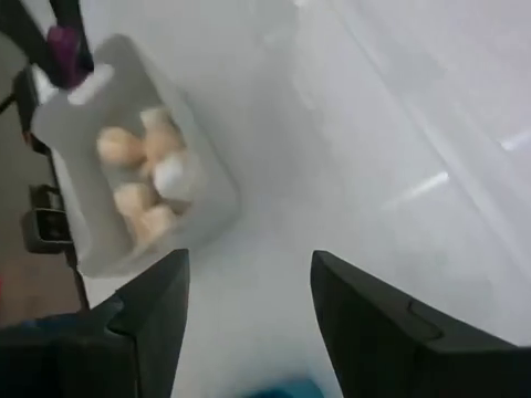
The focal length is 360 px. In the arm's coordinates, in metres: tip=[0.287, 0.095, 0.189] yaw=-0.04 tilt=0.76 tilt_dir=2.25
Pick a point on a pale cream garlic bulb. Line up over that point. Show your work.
Pale cream garlic bulb: at (121, 147)
Spot straight below the gripper: (369, 268)
Offset right in the image ≈ -0.218 m
Offset up in the image ≈ 0.118 m
Image right, in the arm's axes = (cos(yaw), sin(yaw)) = (cos(-0.04), sin(-0.04)) = (0.999, -0.040)
Image up, in the arm's axes = (-sin(yaw), cos(yaw)) = (0.040, 0.999)
Move = offset right × image right + offset up × image up = -0.218 × (0.999, -0.040) + 0.118 × (0.040, 0.999) = (-0.213, 0.127) m
New position = tip + move = (0.287, 0.095) + (-0.213, 0.127) = (0.074, 0.222) m
Distance to move = √((-0.213)² + 0.127²) = 0.248 m
Lined up already (within 0.02 m)? 0.248 ≥ 0.02, so no
